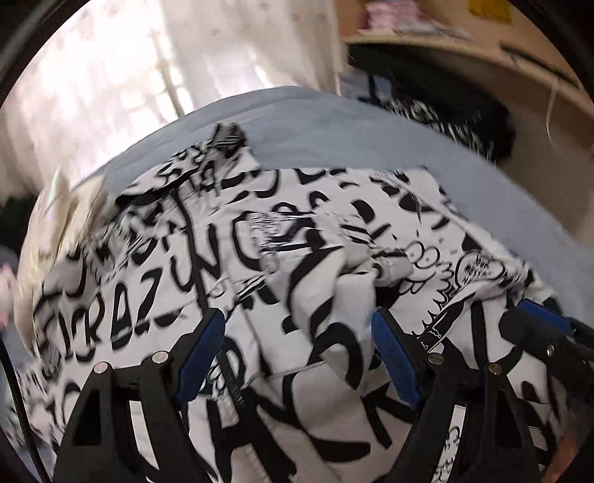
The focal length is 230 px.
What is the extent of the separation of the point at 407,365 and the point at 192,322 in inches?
8.00

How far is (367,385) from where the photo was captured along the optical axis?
0.145m

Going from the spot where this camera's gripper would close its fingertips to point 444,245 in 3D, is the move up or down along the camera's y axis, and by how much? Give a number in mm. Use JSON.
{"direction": "up", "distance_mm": 43}

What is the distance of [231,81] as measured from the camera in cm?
87.4

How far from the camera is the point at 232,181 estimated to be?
1.101ft

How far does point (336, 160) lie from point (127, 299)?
37.9 centimetres

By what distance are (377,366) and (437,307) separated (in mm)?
74

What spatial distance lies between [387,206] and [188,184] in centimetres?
29.0

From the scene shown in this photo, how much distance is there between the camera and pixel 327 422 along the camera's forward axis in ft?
0.443

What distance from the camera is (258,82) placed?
0.930 m

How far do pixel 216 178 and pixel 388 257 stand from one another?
31.4 centimetres

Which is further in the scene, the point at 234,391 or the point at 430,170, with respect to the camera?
the point at 430,170

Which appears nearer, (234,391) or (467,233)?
(234,391)

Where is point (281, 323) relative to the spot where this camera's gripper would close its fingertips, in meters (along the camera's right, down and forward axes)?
(-0.012, 0.027, 0.068)

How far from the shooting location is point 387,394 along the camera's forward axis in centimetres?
13.9

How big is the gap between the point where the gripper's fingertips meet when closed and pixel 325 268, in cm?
3.3

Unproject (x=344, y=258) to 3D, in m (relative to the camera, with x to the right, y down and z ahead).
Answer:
(0.031, 0.003, 0.144)

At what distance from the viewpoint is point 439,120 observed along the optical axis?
573 mm

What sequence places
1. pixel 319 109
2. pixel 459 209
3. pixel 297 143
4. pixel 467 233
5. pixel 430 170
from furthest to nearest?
pixel 319 109 > pixel 297 143 > pixel 430 170 > pixel 459 209 > pixel 467 233

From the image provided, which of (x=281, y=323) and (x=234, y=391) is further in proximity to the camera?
(x=281, y=323)

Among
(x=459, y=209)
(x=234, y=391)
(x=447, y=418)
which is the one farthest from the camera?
(x=459, y=209)

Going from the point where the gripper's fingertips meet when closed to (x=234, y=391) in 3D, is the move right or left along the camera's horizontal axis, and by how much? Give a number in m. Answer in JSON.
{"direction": "left", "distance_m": 0.050}

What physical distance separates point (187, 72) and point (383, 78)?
35.67 inches

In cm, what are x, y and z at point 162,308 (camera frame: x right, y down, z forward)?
(-15.0, 6.2, 22.5)

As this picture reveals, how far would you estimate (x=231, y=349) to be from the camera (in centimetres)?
18.6

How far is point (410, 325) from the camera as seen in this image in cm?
16.4

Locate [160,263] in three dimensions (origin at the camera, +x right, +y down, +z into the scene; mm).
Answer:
(-178, 14, 269)
